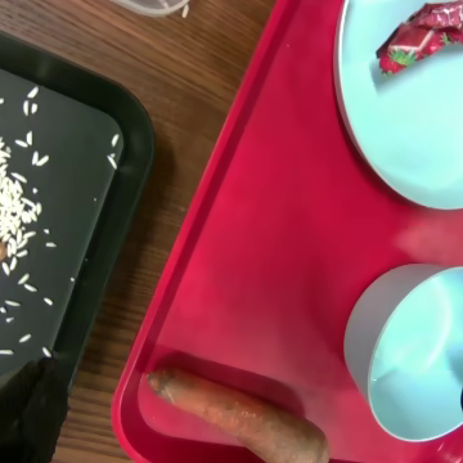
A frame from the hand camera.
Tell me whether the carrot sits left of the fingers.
Yes.
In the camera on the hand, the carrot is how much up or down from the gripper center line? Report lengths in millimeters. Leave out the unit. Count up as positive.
-126
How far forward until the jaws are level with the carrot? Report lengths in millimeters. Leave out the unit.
99
